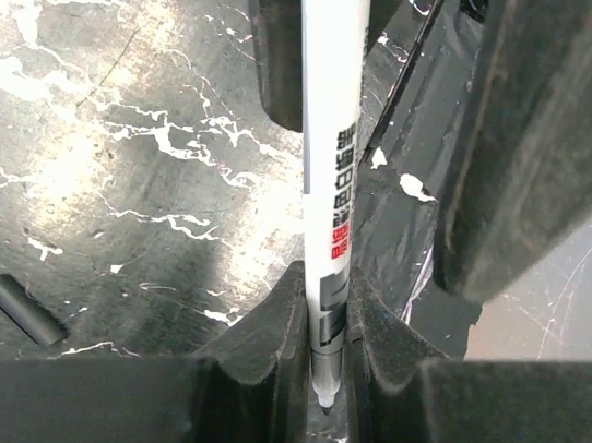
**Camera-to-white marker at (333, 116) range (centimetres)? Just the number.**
8

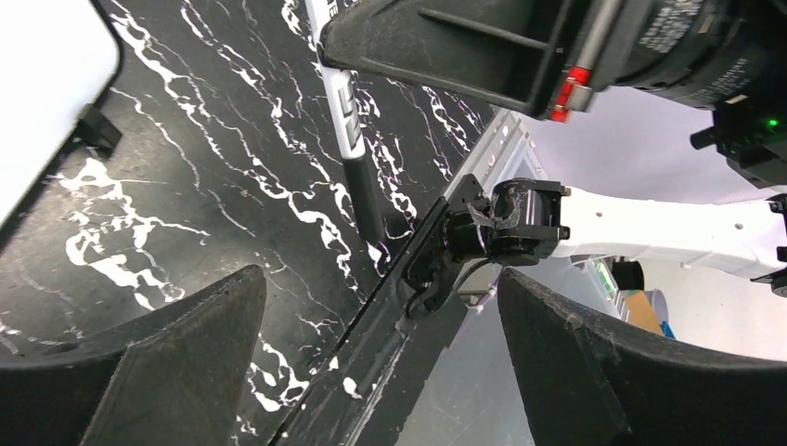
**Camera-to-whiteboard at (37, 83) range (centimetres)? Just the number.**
22

